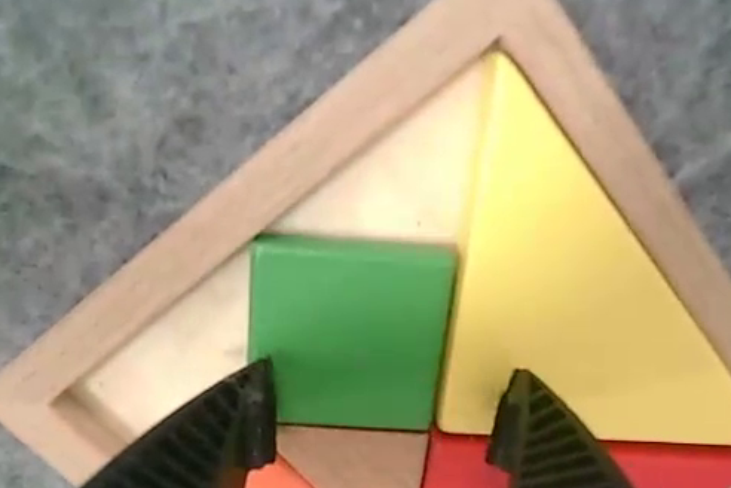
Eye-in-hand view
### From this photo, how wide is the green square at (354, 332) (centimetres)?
Approximately 3.7 cm

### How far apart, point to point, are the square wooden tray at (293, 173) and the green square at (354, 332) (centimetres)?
Approximately 3.2 cm

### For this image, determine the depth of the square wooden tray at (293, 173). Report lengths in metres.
Approximately 0.118 m

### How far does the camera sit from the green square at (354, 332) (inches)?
Approximately 5.0 in

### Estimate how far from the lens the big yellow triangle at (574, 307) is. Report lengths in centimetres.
Approximately 12.7 cm

